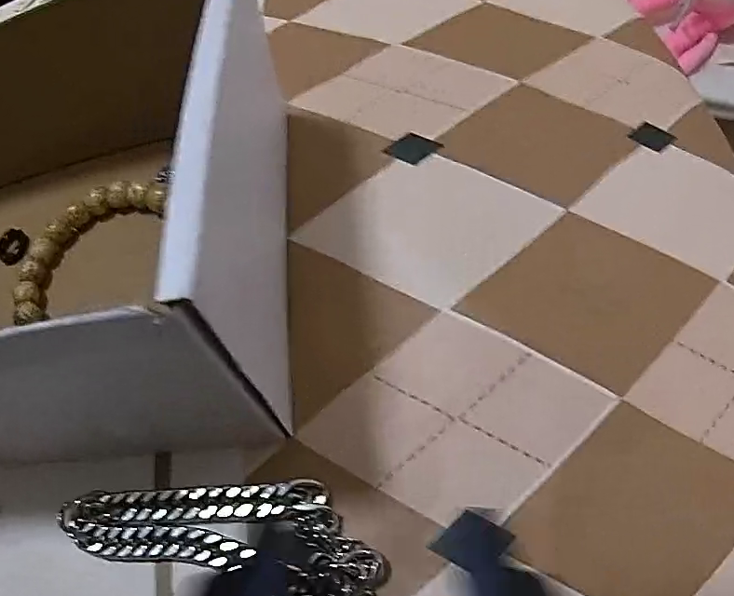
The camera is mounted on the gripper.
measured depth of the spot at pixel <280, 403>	128 mm
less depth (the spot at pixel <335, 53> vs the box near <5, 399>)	The box near <5, 399>
